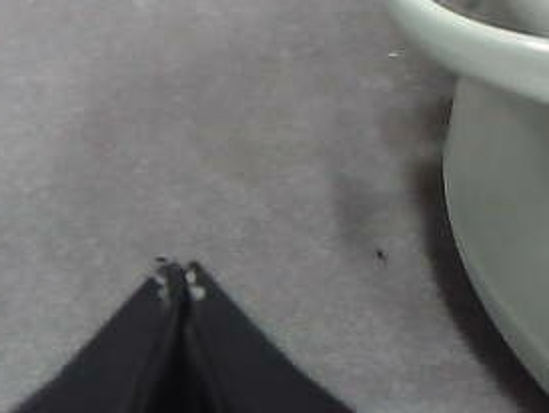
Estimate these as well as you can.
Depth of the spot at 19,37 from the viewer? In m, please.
Roughly 0.423m.

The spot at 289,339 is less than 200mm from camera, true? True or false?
False

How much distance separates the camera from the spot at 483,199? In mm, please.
Roughly 252mm from the viewpoint.

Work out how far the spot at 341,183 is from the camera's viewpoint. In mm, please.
334mm.

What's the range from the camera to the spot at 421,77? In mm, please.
Looks like 391mm.

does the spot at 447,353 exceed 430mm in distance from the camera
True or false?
False

